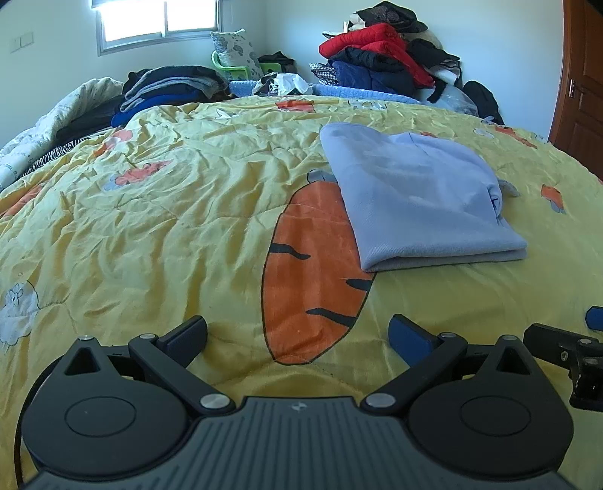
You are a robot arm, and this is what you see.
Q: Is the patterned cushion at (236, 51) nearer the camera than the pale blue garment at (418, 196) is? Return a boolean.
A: False
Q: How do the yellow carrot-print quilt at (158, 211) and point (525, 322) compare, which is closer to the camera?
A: Point (525, 322)
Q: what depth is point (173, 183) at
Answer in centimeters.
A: 27.7 centimeters
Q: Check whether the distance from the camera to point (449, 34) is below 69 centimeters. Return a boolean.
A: False
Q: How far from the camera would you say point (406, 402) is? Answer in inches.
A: 2.4 inches
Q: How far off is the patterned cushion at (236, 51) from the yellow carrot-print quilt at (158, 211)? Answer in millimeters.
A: 2100 millimeters
